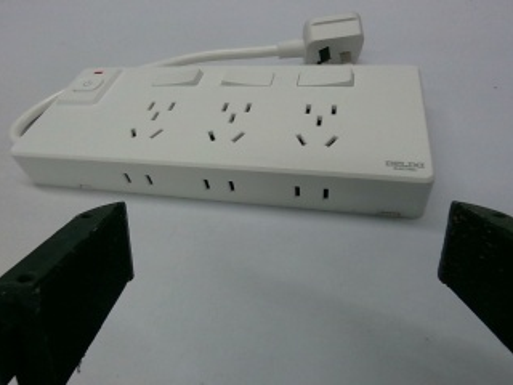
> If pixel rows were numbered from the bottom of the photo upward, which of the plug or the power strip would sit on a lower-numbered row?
the power strip
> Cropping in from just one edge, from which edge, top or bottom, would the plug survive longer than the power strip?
bottom
